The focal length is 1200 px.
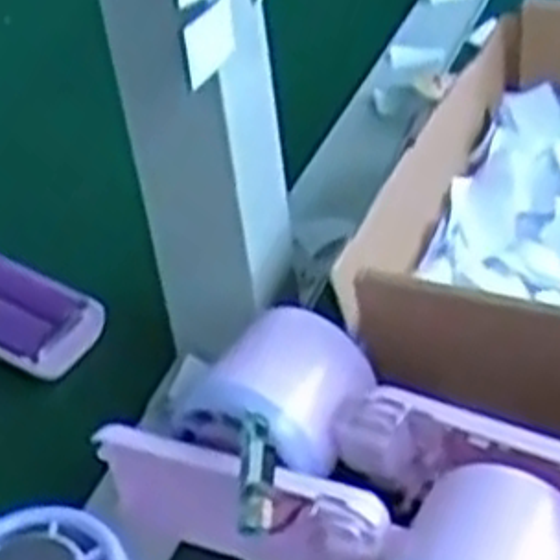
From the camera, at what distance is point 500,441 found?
372mm

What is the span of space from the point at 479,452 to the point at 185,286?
14.0cm

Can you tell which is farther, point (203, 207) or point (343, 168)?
point (343, 168)

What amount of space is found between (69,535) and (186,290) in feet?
0.404

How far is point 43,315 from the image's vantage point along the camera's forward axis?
1.650ft

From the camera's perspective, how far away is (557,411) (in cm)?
42.0

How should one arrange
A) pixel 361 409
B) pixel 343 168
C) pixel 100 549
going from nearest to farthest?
pixel 100 549 < pixel 361 409 < pixel 343 168

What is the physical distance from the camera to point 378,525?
0.375 metres

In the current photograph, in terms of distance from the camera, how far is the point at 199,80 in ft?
1.297

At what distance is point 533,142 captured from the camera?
1.721 ft

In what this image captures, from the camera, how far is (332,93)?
1090 mm

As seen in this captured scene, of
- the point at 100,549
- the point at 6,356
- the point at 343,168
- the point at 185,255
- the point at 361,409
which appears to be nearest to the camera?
the point at 100,549

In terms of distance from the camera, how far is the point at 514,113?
0.532 metres

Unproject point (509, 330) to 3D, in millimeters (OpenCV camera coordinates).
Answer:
(76, 17, 398)

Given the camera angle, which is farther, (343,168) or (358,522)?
(343,168)

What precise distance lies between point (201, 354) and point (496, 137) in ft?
0.546

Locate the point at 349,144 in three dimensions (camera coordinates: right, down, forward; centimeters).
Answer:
(3.6, -7.0, 62.5)

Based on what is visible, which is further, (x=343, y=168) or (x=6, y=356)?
(x=343, y=168)

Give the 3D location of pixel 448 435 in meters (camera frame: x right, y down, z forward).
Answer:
(0.054, 0.049, 0.383)

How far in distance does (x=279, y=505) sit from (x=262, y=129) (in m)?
0.139

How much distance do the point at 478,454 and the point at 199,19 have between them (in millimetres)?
162

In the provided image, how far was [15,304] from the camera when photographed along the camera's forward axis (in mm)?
507

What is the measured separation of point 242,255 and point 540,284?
0.391 feet
